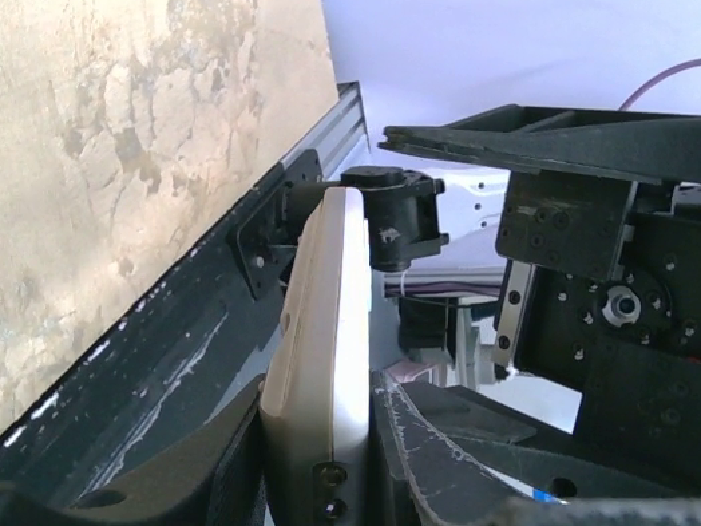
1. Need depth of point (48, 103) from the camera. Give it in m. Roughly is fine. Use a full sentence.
From the viewpoint of this photo, point (48, 103) is 0.31 metres away.
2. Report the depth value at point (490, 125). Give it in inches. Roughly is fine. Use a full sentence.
The depth of point (490, 125) is 8 inches.
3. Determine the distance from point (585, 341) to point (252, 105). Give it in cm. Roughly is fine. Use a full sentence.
The 3D distance between point (585, 341) and point (252, 105) comes to 39 centimetres.
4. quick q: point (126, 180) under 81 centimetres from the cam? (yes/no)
yes
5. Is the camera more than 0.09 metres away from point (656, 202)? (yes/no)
yes
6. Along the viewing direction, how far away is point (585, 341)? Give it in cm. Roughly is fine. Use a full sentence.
The depth of point (585, 341) is 22 centimetres.
